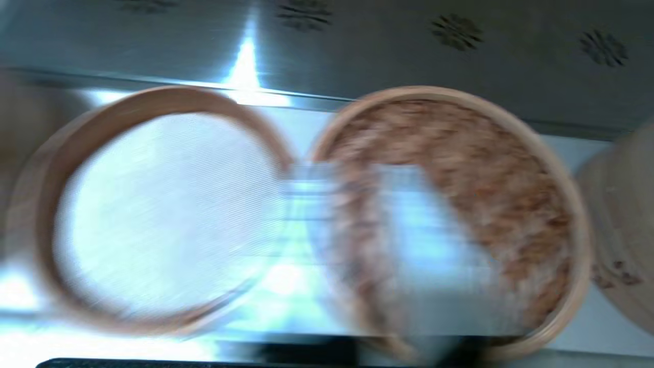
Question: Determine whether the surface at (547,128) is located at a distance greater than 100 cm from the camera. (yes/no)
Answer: No.

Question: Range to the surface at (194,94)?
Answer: 37 cm.

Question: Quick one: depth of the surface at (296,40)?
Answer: 48 cm.

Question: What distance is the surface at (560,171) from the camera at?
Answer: 32 cm.

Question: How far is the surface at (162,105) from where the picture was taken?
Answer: 37 cm.

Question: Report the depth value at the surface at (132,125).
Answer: 37 cm.

